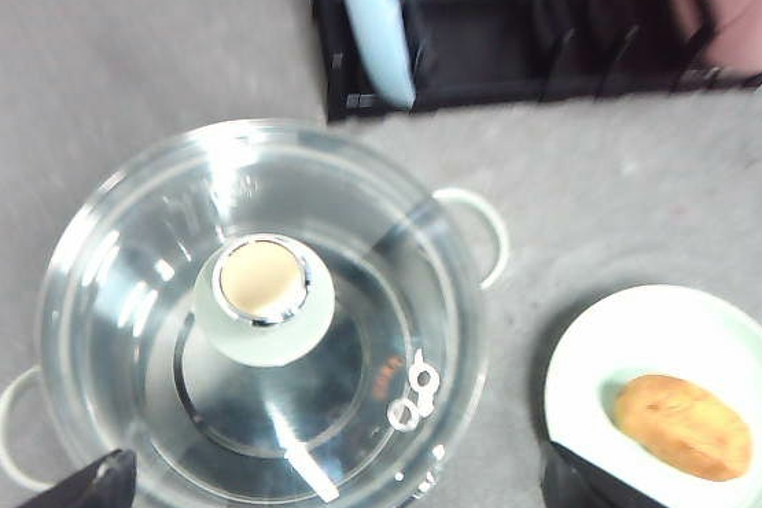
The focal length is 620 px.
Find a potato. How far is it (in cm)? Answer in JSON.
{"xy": [674, 416], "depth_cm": 43.3}
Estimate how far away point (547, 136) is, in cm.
55.7
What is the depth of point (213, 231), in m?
0.404
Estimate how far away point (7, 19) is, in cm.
55.9
